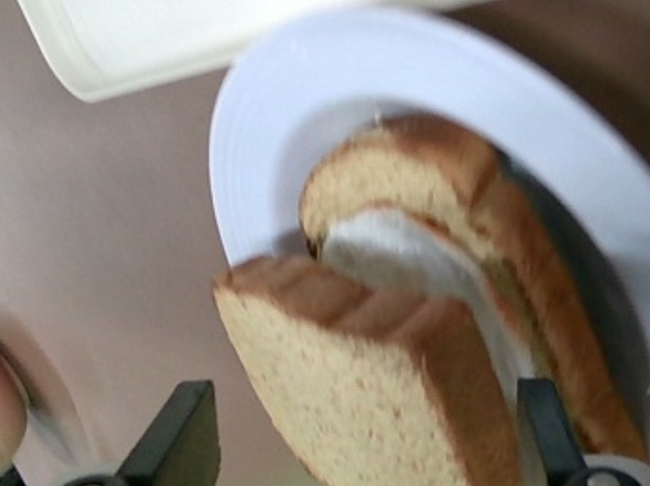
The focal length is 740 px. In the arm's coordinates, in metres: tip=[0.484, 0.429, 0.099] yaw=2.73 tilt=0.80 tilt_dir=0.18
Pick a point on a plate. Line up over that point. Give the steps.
Plate: at (331, 71)
Going straight down, the gripper lands at: (428, 350)
Error right in the image ~ -0.076 m
Error up in the image ~ 0.036 m
Image right, in the arm's axes = (cos(yaw), sin(yaw)) = (cos(2.73), sin(2.73)) = (-0.916, 0.400)
Image up, in the arm's axes = (-sin(yaw), cos(yaw)) = (-0.400, -0.916)
Move = error right * image right + error up * image up = -0.076 * (-0.916, 0.400) + 0.036 * (-0.400, -0.916) = (0.055, -0.063) m
Target = tip + move = (0.484, 0.429) + (0.055, -0.063) = (0.539, 0.366) m
Length of the move = sqrt(0.055**2 + (-0.063)**2) = 0.084 m
Lined up already (within 0.02 m)? 0.084 >= 0.02, so no
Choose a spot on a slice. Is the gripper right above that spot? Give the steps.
Slice: at (375, 382)
Going straight down, the gripper lands at: (428, 350)
Error right in the image ~ -0.015 m
Error up in the image ~ -0.018 m
Image right, in the arm's axes = (cos(yaw), sin(yaw)) = (cos(2.73), sin(2.73)) = (-0.916, 0.400)
Image up, in the arm's axes = (-sin(yaw), cos(yaw)) = (-0.400, -0.916)
Move = error right * image right + error up * image up = -0.015 * (-0.916, 0.400) + (-0.018) * (-0.400, -0.916) = (0.021, 0.010) m
Target = tip + move = (0.484, 0.429) + (0.021, 0.010) = (0.505, 0.439) m
Length of the move = sqrt(0.021**2 + 0.010**2) = 0.023 m
Lined up (within 0.02 m)? 0.023 >= 0.02, so no
